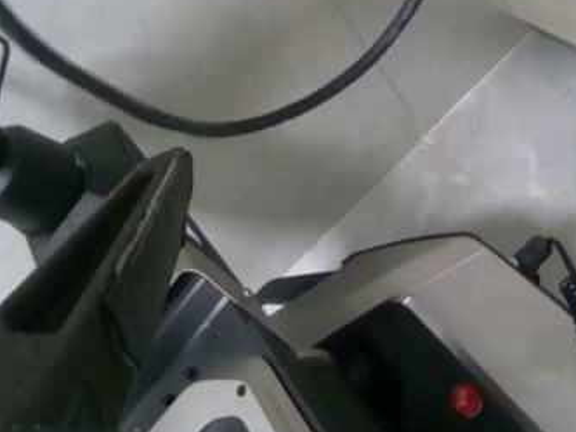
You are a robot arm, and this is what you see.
Which is nearer to the camera, would you say: the tiled floor at (514, 143) or the surface at (222, 391)?
Answer:
surface at (222, 391)
Which lies at a shorter distance from the camera: the surface at (434, 202) or the surface at (158, 87)?
Answer:
surface at (158, 87)
Which of these two is further from the camera: the surface at (502, 379), the surface at (209, 14)?
Answer:
surface at (209, 14)
Estimate depth: the surface at (287, 163). Use cm. Leave out the unit.
Answer:
88.2
I want to know how far the surface at (30, 13) is from the camera. Use cm. Leave out the unit.
Answer:
62.6
Work out how far the tiled floor at (514, 143) is from the surface at (502, 379). Use cm. Leave out the unit.
Answer:
47.5
